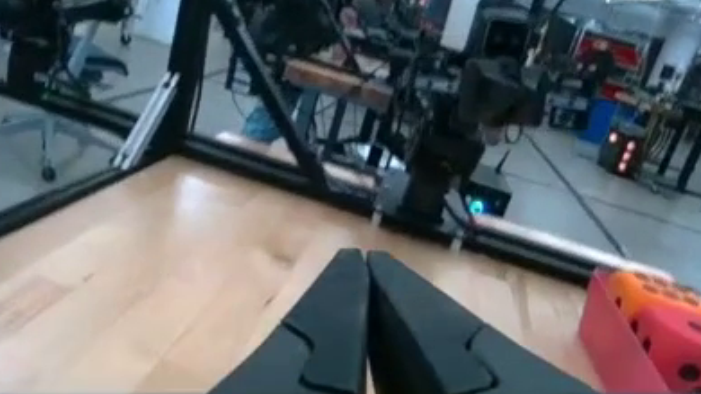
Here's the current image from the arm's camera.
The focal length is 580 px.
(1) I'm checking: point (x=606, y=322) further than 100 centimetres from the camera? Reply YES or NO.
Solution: NO
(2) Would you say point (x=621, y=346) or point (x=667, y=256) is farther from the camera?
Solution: point (x=667, y=256)
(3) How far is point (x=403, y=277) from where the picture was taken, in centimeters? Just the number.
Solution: 9.3
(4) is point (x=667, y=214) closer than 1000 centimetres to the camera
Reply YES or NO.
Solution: YES
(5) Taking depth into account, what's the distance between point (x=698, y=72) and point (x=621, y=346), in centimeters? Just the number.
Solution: 529.4
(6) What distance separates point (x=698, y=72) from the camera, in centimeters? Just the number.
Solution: 496.3
